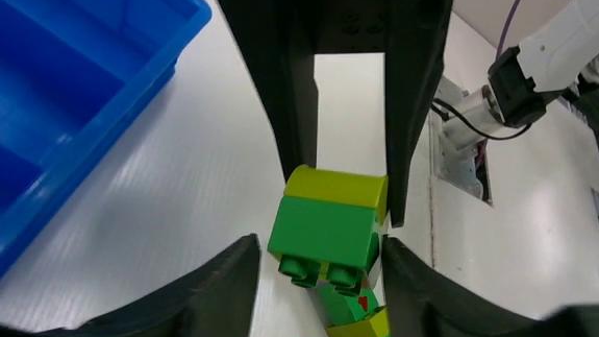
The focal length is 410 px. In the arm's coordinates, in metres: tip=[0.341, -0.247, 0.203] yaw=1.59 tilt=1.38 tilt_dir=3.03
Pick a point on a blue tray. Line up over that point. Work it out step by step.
Blue tray: pixel (98, 21)
Where the gripper would land: (318, 247)
Gap right in the picture ≈ -0.108 m
Gap up in the picture ≈ 0.237 m
Picture right, in the arm's axes = (cos(yaw), sin(yaw)) = (cos(1.59), sin(1.59)) = (-0.019, 1.000)
Picture up, in the arm's axes = (-sin(yaw), cos(yaw)) = (-1.000, -0.019)
Move = gap right × picture right + gap up × picture up = -0.108 × (-0.019, 1.000) + 0.237 × (-1.000, -0.019) = (-0.235, -0.113) m
Goal = tip + move = (0.341, -0.247) + (-0.235, -0.113) = (0.106, -0.360) m
Distance to move = √((-0.235)² + (-0.113)²) = 0.261 m
Lined up to begin with (within 0.02 m)? 0.261 ≥ 0.02, so no
